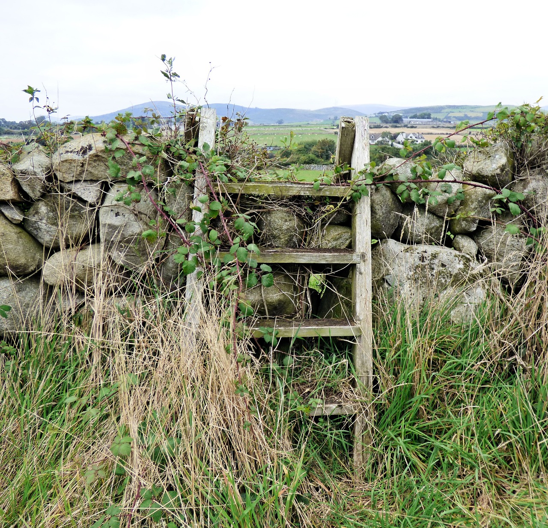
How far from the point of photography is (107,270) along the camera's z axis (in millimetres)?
2871

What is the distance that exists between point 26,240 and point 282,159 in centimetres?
214

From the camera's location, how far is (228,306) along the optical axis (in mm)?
2625

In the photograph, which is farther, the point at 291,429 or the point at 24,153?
the point at 24,153

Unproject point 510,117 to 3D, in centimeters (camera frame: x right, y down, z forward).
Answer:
(208, -129, 359)

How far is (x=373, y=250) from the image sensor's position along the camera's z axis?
3373 mm

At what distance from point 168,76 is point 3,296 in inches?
81.7

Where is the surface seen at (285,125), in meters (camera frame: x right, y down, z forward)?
(0.14, -1.60, 4.70)

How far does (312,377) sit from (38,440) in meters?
1.79

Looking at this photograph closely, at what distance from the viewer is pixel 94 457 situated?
2.34m

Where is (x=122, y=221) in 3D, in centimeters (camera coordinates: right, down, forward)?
(-113, -32, 305)

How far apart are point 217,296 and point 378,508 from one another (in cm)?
156

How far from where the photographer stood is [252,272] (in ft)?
9.47

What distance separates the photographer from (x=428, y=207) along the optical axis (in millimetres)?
3592

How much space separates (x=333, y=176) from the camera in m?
3.15

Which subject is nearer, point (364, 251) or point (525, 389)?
point (525, 389)

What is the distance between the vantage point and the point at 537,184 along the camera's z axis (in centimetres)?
358

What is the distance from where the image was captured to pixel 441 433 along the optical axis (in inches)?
102

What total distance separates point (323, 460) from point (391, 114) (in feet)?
16.3

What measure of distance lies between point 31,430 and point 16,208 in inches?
63.3

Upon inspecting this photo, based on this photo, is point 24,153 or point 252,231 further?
point 24,153
